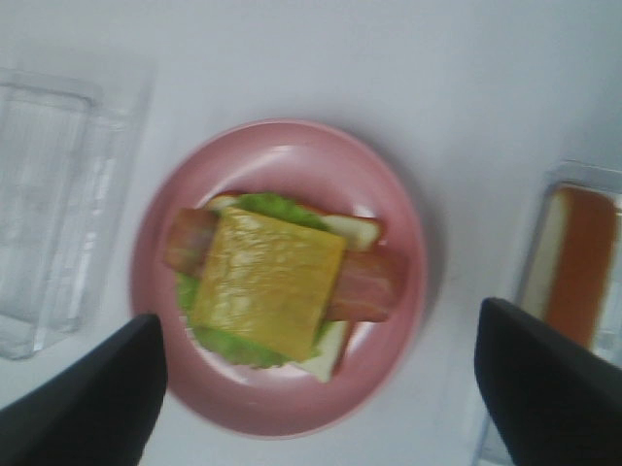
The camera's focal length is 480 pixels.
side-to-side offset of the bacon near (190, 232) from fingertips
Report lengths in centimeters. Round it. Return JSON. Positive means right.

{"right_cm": -8}

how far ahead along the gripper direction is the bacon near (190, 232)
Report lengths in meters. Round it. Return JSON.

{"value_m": 0.21}

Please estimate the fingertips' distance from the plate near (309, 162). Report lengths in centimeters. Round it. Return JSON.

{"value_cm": 24}

